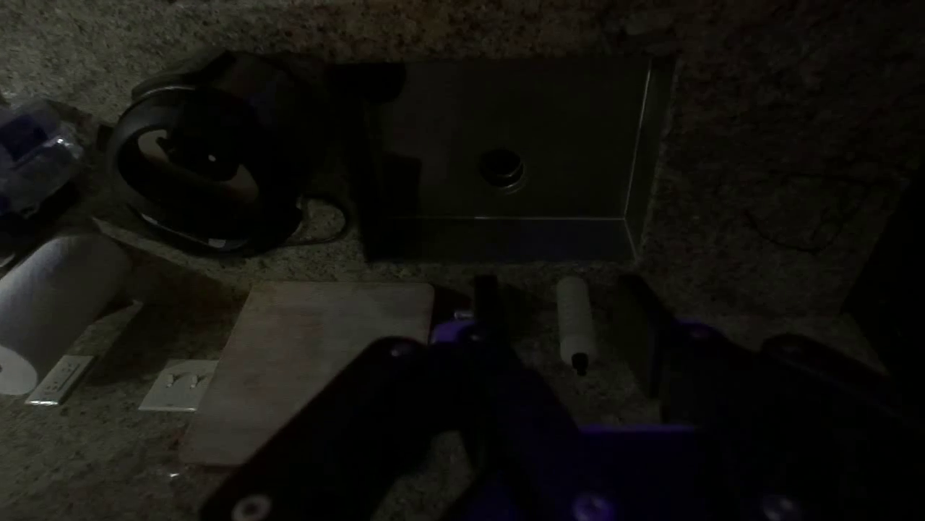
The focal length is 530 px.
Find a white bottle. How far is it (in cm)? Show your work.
Pixel: (574, 319)
Opposite edges: (558, 326), (594, 324)
Size in pixels = √((594 − 558)² + (326 − 324)²) = 36 px
Actual size ≈ 6.4 cm
Distance = focal length × actual size / size in pixels = 530 × 6.4 / 36 = 94.2 cm
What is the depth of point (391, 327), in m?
1.005
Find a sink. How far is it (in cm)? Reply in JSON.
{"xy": [506, 239], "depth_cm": 108.6}
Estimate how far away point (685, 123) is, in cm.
80.7
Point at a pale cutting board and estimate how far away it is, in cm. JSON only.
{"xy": [311, 340], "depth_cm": 99.5}
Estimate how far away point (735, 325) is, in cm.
103.1
